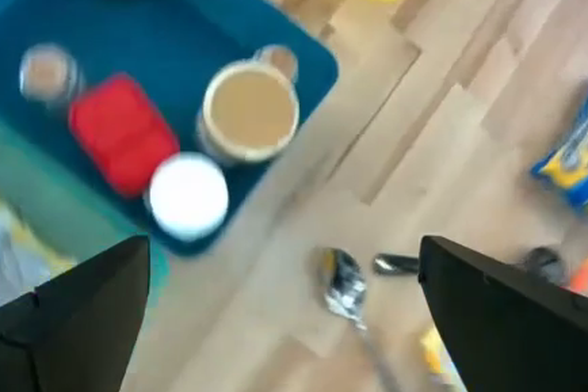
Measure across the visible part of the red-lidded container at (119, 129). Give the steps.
True size ≈ 5.0 cm
Opposite edges: (92, 158), (156, 111)
Apparent size = √((156 − 92)² + (158 − 111)²) = 79 px
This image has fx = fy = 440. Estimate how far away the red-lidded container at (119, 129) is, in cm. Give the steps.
Distance from the camera = focal length × true size / apparent size = 440 × 5.0 / 79 = 27.8 cm
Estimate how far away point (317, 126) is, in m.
0.389
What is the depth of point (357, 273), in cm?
36.3
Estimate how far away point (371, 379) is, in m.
0.373
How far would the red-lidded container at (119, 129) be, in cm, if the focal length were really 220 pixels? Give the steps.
Distance from the camera = focal length × true size / apparent size = 220 × 5.0 / 79 = 13.9 cm
